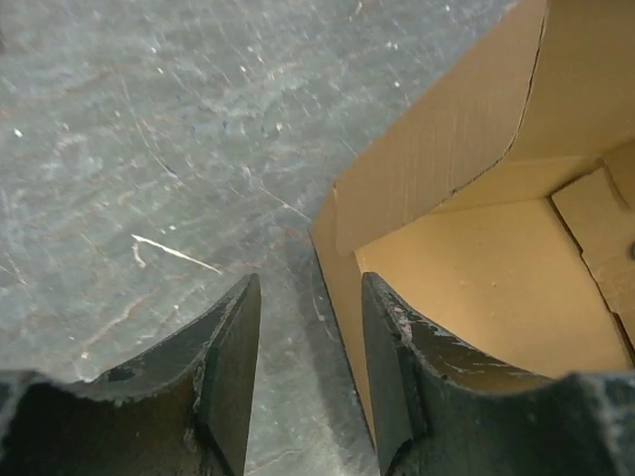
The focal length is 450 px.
Of pixel (106,471) and the box @ (478,262), the one nearer the lens is pixel (106,471).
The picture puts pixel (169,382) at a depth of 6.8 centimeters.
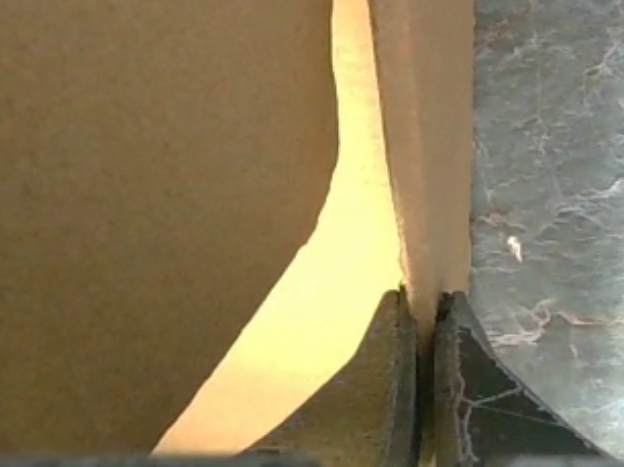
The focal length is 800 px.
The picture puts pixel (574,213) at a depth of 17.0 centimeters.
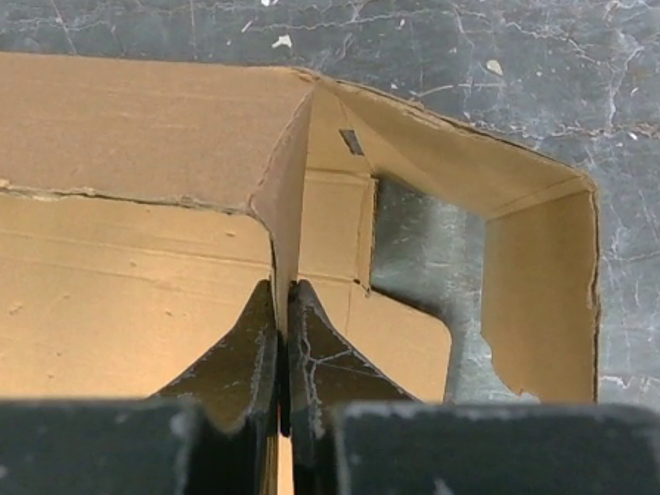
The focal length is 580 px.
The picture puts pixel (606,40) at a depth of 28.5 centimeters.
